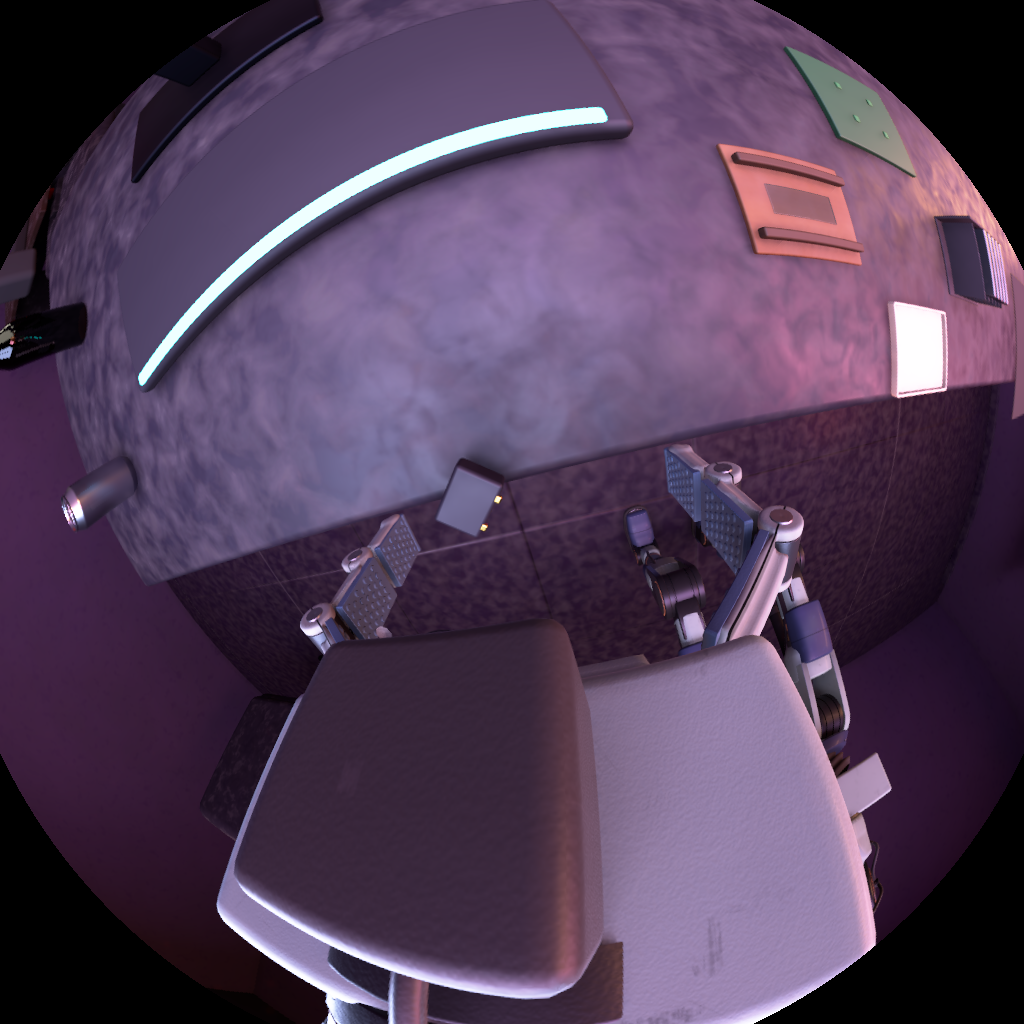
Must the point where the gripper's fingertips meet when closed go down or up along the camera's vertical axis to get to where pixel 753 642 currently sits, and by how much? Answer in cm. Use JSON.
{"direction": "down", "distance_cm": 2.5}

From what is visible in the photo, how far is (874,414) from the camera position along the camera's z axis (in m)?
0.79

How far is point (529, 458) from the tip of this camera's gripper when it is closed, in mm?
66

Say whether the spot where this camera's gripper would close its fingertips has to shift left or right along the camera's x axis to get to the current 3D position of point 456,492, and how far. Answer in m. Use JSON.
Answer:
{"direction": "left", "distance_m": 0.047}

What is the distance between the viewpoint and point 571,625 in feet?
4.39

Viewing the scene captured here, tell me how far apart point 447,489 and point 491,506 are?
3.1 centimetres

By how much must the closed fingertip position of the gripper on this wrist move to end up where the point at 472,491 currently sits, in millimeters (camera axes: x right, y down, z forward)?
(-37, -8, 46)

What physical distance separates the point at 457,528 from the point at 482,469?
0.146 ft

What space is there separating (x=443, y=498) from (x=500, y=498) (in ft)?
0.12

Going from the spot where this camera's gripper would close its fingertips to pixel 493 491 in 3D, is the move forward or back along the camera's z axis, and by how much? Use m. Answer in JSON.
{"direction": "forward", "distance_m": 0.046}

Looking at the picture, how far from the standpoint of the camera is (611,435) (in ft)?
0.72

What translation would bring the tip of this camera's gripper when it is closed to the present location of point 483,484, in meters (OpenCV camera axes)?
(-0.029, -0.012, 0.044)

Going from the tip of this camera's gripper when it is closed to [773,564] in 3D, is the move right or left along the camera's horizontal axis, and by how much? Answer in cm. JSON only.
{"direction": "right", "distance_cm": 6.4}

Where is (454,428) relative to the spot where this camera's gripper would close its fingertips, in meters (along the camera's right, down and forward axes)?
(-0.050, -0.051, 0.050)

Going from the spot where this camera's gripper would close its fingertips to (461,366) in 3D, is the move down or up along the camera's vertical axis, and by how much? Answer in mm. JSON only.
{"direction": "up", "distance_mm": 87}

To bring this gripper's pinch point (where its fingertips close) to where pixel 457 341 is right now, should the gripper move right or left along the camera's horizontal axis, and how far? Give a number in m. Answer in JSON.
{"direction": "left", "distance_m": 0.045}

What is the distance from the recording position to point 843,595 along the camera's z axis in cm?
124.5

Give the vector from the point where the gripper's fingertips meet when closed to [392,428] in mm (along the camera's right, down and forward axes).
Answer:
(-94, -53, 51)

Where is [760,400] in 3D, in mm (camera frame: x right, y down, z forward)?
(182, -82, 195)

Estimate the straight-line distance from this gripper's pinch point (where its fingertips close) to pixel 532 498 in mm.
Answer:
899
